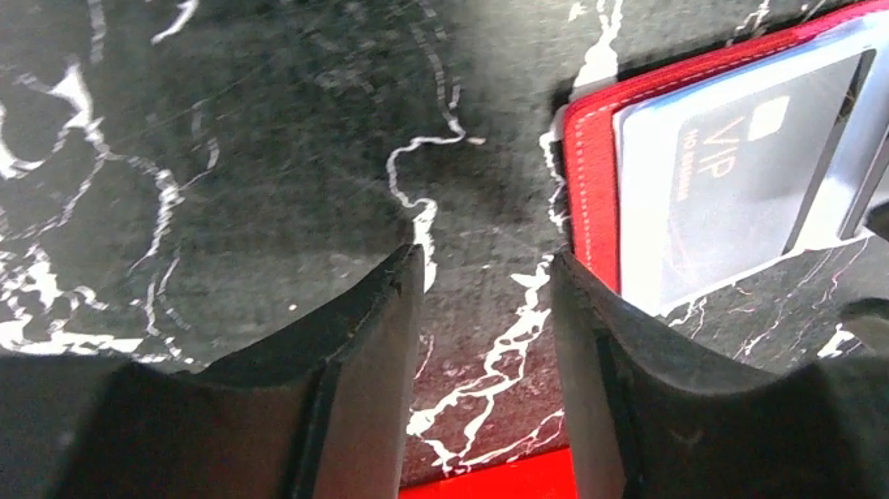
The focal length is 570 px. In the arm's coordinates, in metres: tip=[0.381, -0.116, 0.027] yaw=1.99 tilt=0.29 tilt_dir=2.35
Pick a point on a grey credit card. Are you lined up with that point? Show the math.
Grey credit card: pixel (754, 146)
Going straight down, the gripper lands at: (475, 233)
Error right in the image ≈ 0.073 m
Error up in the image ≈ 0.023 m
Image right, in the arm's axes = (cos(yaw), sin(yaw)) = (cos(1.99), sin(1.99)) = (-0.407, 0.913)
Image up, in the arm's axes = (-sin(yaw), cos(yaw)) = (-0.913, -0.407)
Move = error right * image right + error up * image up = 0.073 * (-0.407, 0.913) + 0.023 * (-0.913, -0.407) = (-0.051, 0.057) m
Target = tip + move = (0.381, -0.116) + (-0.051, 0.057) = (0.330, -0.059) m
Distance to move = sqrt((-0.051)^2 + 0.057^2) = 0.076 m
Lined up (within 0.02 m)? 0.076 >= 0.02, so no
